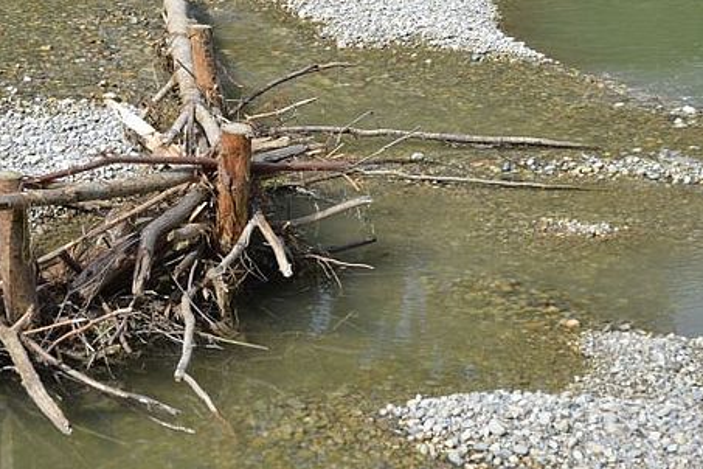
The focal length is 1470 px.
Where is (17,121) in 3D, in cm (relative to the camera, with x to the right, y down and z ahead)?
(-334, -113, 1459)

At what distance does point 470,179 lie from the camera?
1403cm

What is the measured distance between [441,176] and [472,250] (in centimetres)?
157

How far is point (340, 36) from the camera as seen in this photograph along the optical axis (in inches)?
707

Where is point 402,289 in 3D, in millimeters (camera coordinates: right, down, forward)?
(410, 443, 11940)

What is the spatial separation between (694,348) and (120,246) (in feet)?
13.9

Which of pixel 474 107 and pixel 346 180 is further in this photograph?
pixel 474 107

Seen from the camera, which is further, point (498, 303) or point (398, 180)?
point (398, 180)

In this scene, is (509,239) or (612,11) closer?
(509,239)

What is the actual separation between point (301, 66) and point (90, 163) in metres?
6.28

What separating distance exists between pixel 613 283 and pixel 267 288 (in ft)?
9.25

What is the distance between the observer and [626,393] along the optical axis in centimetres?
1026

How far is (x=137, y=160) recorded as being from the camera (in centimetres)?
1099

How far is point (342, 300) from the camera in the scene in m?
11.8

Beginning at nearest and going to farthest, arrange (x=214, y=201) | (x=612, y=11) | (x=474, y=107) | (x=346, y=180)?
(x=214, y=201) < (x=346, y=180) < (x=474, y=107) < (x=612, y=11)

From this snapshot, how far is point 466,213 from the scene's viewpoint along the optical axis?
527 inches

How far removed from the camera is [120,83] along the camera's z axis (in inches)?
628

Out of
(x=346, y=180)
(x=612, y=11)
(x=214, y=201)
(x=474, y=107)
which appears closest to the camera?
(x=214, y=201)

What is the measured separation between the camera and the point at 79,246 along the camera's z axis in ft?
36.8

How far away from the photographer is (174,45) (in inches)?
613

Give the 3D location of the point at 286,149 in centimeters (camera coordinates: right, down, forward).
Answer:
(-53, -69, 1203)

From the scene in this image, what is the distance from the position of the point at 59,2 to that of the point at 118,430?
33.3 ft

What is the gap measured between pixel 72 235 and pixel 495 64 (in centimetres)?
660
